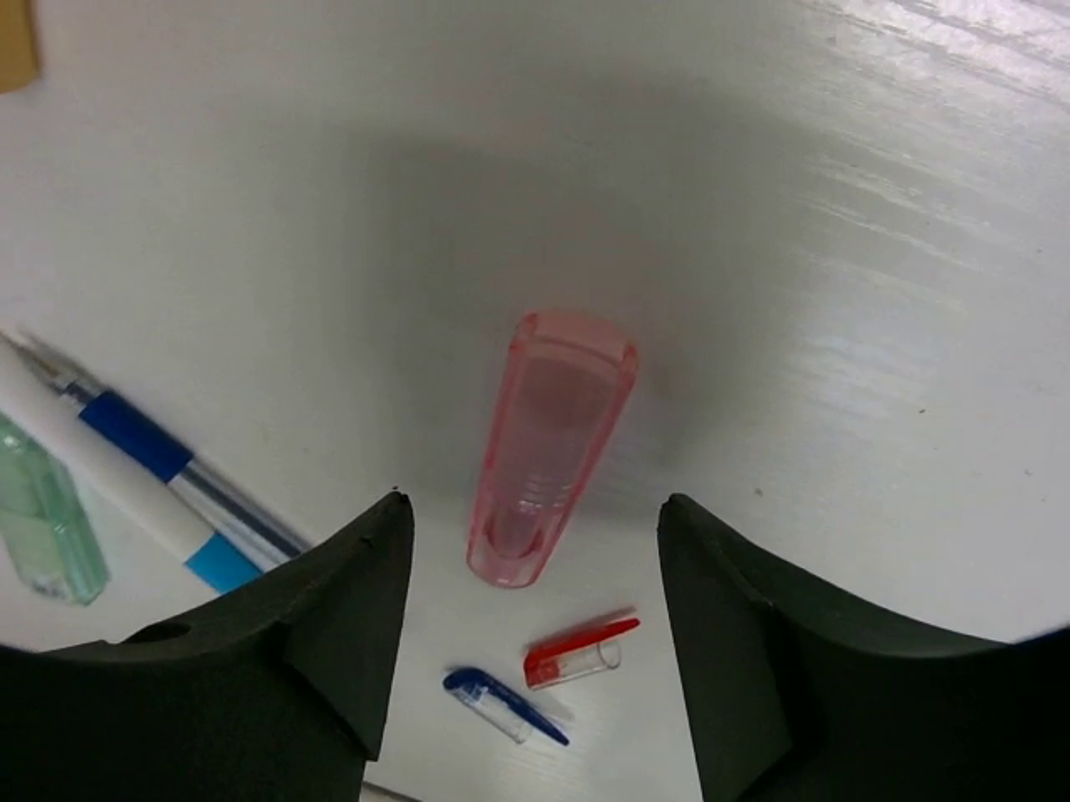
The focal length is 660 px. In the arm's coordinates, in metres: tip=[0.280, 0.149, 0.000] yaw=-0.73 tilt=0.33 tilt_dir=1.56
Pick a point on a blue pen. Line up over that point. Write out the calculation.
Blue pen: pixel (97, 405)
Spot straight below the gripper: (549, 461)
Error right in the image: about -0.124 m
Error up in the image: about 0.003 m
Image right, in the arm's axes = (cos(yaw), sin(yaw)) = (cos(-0.73), sin(-0.73)) = (0.745, -0.667)
Image up, in the arm's axes = (-sin(yaw), cos(yaw)) = (0.667, 0.745)
Move = error right * image right + error up * image up = -0.124 * (0.745, -0.667) + 0.003 * (0.667, 0.745) = (-0.090, 0.085) m
Target = tip + move = (0.280, 0.149) + (-0.090, 0.085) = (0.190, 0.234) m
Length of the move = sqrt((-0.090)^2 + 0.085^2) = 0.124 m
Lined up already (within 0.02 m)? 0.124 >= 0.02, so no
